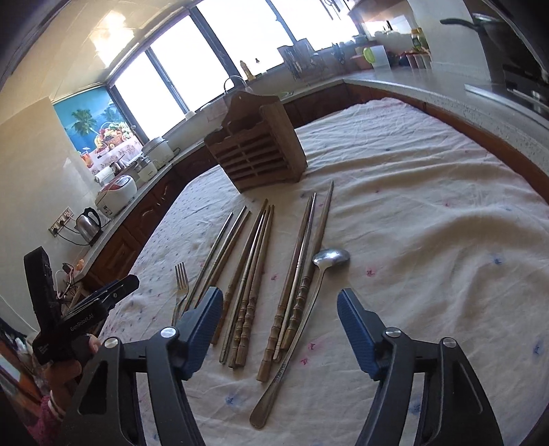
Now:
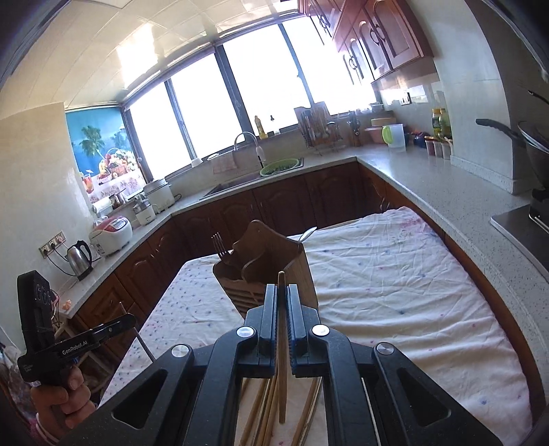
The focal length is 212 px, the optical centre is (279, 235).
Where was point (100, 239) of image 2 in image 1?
[105, 200]
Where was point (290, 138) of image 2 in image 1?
[278, 76]
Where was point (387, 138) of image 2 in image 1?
[370, 58]
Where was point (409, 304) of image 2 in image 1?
[395, 144]
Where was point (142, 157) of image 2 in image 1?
[136, 124]
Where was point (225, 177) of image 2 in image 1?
[219, 121]
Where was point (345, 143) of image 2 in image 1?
[332, 72]
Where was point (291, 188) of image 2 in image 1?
hidden
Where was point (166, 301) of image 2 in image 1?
[169, 213]
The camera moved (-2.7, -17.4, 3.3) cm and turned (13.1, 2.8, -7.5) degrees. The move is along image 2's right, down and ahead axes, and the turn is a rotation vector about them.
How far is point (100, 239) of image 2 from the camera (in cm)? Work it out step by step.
Same point in image 1: (105, 200)
Lens distortion: too large to triangulate
Estimated depth ≈ 101.5 cm
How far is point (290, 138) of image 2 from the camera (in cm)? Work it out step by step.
Same point in image 1: (278, 76)
Lens distortion: too large to triangulate
Estimated depth ≈ 166.9 cm
